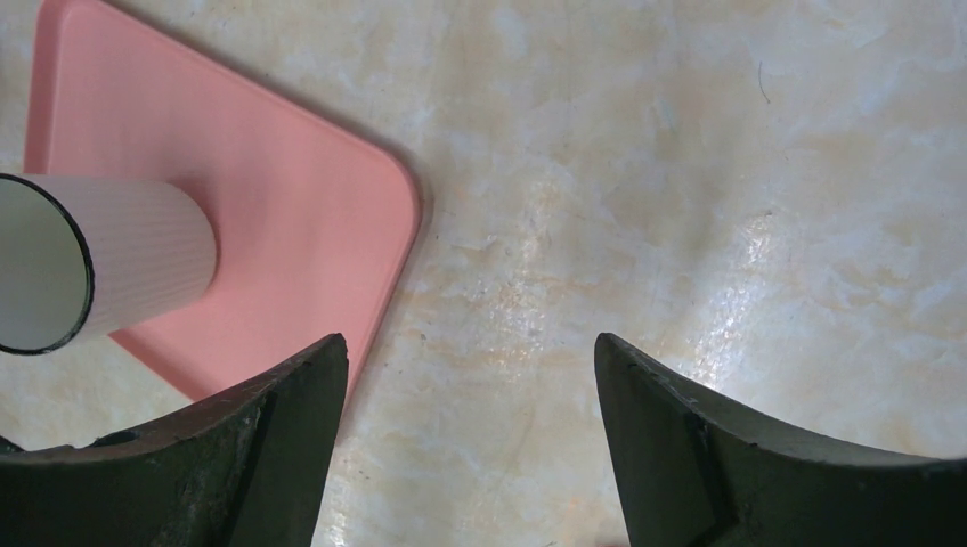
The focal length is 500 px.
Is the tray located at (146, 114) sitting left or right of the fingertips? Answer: Left.
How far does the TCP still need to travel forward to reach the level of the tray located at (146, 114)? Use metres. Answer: 0.21 metres.
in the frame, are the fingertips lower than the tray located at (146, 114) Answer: Yes.
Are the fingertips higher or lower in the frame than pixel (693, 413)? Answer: Higher.
